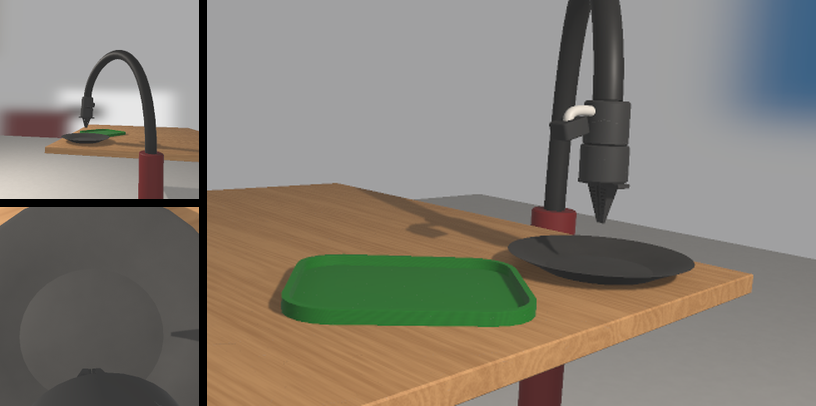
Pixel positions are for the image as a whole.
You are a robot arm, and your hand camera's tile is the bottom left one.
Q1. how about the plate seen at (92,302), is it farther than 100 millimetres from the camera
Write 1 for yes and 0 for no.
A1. 1

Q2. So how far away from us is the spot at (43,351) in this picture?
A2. The spot at (43,351) sits about 193 millimetres away.

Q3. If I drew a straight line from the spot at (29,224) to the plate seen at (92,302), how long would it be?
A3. Looks like 87 millimetres.

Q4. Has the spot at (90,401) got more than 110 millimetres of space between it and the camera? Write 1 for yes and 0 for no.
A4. 0

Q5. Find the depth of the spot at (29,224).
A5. About 153 millimetres.

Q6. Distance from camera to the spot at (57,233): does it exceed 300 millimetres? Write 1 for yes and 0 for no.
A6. 0

